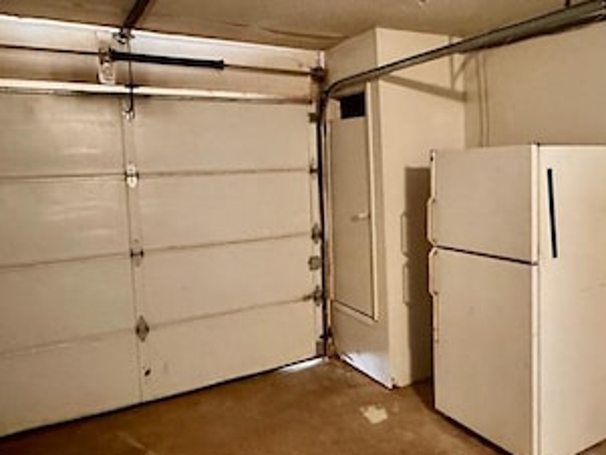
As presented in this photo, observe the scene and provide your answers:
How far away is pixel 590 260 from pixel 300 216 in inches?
89.3

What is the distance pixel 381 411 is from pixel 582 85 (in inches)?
94.0

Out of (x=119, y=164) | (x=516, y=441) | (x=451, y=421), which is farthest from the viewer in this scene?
(x=119, y=164)

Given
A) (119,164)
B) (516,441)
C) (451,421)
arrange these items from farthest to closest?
(119,164) > (451,421) > (516,441)

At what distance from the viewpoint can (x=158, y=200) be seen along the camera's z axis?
3.75 metres

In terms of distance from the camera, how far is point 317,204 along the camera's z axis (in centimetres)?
422

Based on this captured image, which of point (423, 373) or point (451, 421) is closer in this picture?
point (451, 421)

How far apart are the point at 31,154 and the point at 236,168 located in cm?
125

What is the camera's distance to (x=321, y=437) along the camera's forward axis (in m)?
3.09

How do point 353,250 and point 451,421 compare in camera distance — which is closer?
point 451,421

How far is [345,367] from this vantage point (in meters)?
4.14

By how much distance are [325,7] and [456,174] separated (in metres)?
1.25

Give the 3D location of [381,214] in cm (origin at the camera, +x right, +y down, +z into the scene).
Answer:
(58, -10, 353)

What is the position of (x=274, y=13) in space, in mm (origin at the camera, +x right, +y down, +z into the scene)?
(-139, -1304, 3129)

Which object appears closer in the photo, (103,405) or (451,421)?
(451,421)

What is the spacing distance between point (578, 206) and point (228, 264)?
251 cm

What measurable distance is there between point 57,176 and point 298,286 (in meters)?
1.84

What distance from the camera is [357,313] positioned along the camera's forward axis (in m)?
3.97

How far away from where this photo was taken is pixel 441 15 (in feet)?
10.2

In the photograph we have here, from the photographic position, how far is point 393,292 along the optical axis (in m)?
3.57

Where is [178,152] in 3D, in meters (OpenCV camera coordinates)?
(-0.82, -0.54, 3.75)

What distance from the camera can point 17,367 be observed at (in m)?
3.50

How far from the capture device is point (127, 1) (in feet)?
9.85
